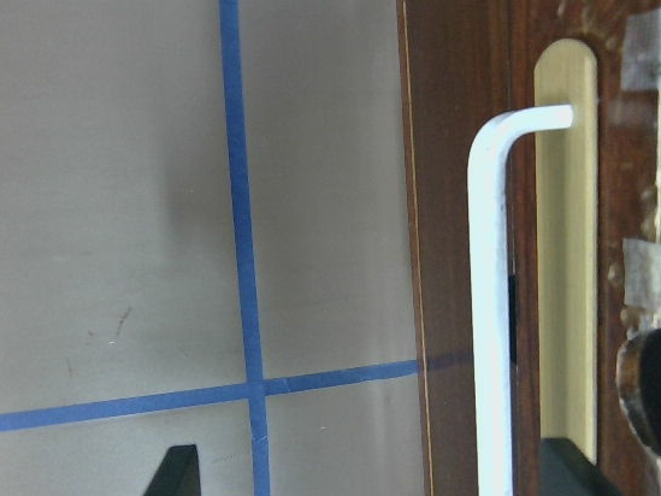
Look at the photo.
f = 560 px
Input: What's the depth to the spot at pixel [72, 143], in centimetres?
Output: 28.3 cm or so.
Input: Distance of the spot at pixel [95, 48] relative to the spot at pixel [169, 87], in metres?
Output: Close to 0.039 m.
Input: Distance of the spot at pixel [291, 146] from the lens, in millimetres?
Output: It's 313 mm away.
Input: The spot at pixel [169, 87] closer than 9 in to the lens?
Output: Nope.
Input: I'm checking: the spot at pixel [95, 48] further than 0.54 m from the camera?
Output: Nope.
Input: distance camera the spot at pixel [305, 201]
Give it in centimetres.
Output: Roughly 32.0 cm from the viewpoint.
